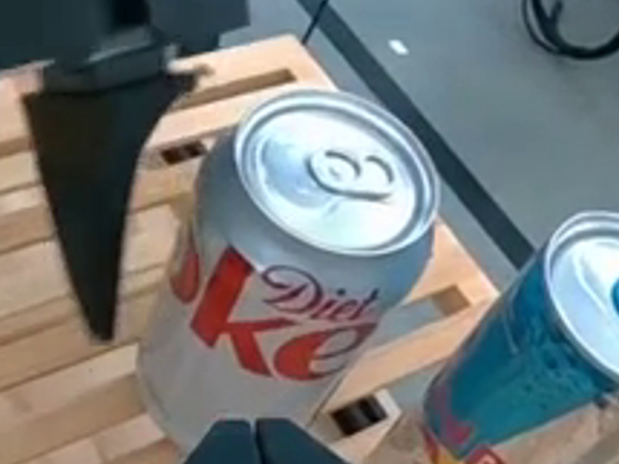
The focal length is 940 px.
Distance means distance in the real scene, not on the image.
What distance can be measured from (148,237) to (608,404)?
20.0 centimetres

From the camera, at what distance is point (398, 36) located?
7.250 ft

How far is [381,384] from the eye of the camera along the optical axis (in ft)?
1.171

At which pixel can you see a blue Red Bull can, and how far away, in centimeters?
(591, 381), 21.6 centimeters

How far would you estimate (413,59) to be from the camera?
217.0 centimetres

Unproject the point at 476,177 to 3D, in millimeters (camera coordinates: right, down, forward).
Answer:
(329, -108, 1987)

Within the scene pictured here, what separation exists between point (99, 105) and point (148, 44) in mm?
19

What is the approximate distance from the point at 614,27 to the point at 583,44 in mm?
123

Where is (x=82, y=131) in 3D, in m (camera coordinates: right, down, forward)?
(-0.060, -0.026, 0.239)

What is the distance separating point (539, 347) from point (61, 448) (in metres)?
0.163

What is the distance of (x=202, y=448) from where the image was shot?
0.308ft

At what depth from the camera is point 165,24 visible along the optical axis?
0.231 metres

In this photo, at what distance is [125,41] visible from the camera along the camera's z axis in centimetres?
23.2

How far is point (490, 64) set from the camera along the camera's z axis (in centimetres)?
224.0

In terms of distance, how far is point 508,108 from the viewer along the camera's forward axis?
215.9cm

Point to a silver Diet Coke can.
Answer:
(283, 272)
